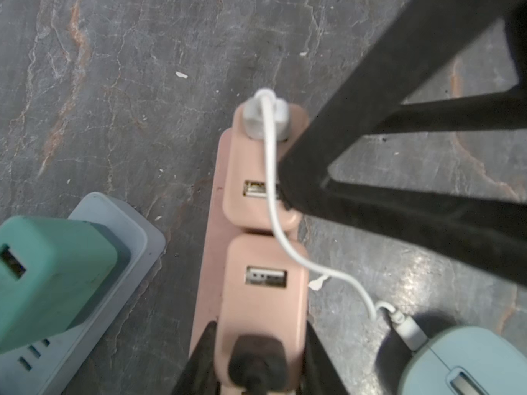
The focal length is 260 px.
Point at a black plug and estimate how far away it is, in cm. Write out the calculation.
Pixel: (258, 365)
Endpoints: (228, 372), (287, 377)
Apparent span = sqrt((287 - 228)^2 + (377 - 372)^2) = 59 px
True span ≈ 1.4 cm
Distance from the camera = focal length * true span / apparent span = 260 * 1.4 / 59 = 6.2 cm
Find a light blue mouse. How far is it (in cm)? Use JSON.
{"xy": [467, 374], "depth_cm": 11.2}
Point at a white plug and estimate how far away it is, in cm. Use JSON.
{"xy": [253, 110], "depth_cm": 7.5}
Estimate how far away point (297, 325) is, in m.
0.07
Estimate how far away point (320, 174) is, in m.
0.07
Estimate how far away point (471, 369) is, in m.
0.11
